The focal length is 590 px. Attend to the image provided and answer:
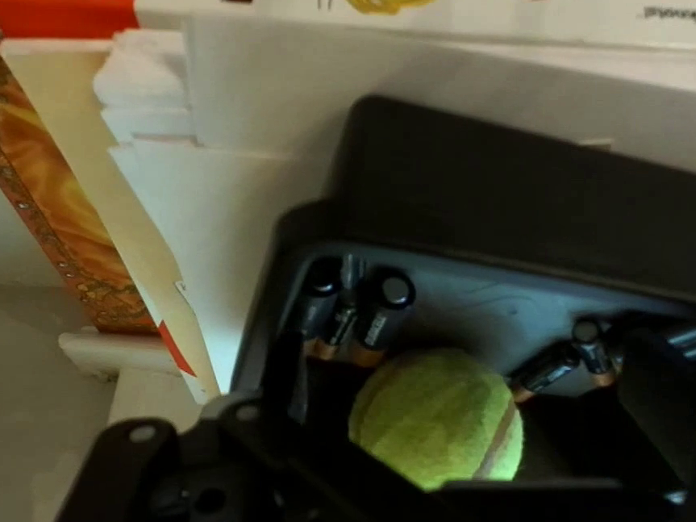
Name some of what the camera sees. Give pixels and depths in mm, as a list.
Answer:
- tennis ball [436, 418]: 196 mm
- black tray [544, 196]: 120 mm

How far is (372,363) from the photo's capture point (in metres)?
0.221

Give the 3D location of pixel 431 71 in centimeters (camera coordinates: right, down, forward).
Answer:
(1.8, -4.1, 12.9)

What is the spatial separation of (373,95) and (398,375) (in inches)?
4.25

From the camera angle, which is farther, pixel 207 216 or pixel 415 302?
pixel 415 302

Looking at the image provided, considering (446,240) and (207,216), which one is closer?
(446,240)

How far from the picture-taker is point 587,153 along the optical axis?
13.8cm

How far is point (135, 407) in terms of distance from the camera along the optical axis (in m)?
0.381

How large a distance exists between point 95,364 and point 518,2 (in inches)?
13.97

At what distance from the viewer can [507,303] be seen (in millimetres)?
197

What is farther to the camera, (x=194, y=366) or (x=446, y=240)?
(x=194, y=366)

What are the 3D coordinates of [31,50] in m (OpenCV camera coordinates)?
(-0.075, -0.050, 0.143)

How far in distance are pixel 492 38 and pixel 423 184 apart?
4.6cm

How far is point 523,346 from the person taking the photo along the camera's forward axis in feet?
0.722

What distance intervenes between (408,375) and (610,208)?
10.3cm

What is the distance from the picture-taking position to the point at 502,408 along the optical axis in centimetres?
20.3

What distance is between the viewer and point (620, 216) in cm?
12.2

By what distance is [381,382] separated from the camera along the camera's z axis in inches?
8.33
